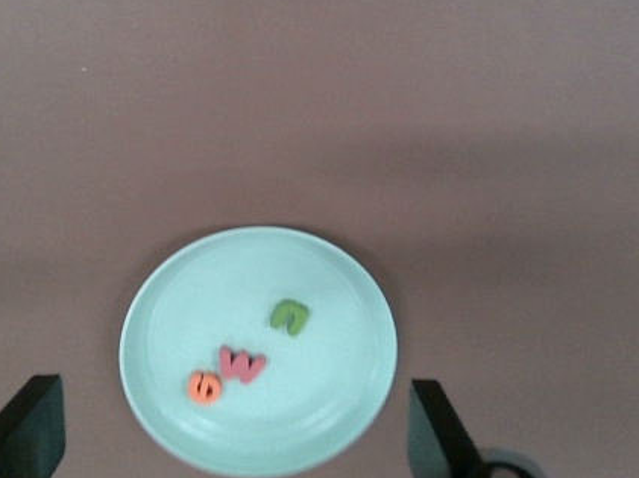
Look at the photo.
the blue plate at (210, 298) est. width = 19.6 cm
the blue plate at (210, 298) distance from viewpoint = 42.8 cm
